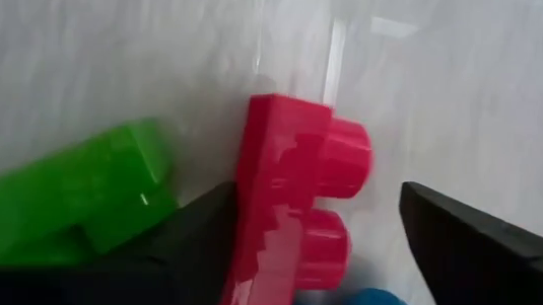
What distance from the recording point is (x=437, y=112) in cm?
13.2

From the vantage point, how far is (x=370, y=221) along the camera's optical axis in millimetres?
134

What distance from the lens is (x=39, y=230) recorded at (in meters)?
0.09

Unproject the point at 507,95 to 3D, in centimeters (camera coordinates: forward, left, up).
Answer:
(13.5, -10.2, 2.4)

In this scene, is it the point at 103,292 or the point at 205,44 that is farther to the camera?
the point at 205,44

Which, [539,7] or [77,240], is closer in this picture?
[77,240]

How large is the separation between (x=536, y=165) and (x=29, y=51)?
0.20 meters

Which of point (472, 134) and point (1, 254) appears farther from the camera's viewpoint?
point (472, 134)

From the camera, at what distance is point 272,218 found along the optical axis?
92mm

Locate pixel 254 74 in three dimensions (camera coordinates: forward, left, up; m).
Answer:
(0.122, 0.006, 0.029)

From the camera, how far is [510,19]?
0.13m

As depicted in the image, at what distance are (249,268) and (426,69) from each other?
102 millimetres

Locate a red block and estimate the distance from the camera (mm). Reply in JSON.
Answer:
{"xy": [298, 216], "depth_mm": 94}

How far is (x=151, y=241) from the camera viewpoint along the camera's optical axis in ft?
0.23

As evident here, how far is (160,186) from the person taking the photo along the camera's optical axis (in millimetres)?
97

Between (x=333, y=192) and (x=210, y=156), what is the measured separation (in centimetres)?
4.8

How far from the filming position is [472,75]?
0.13 m

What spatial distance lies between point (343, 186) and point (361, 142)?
0.049 feet

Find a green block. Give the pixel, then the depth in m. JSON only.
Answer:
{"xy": [75, 202], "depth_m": 0.091}
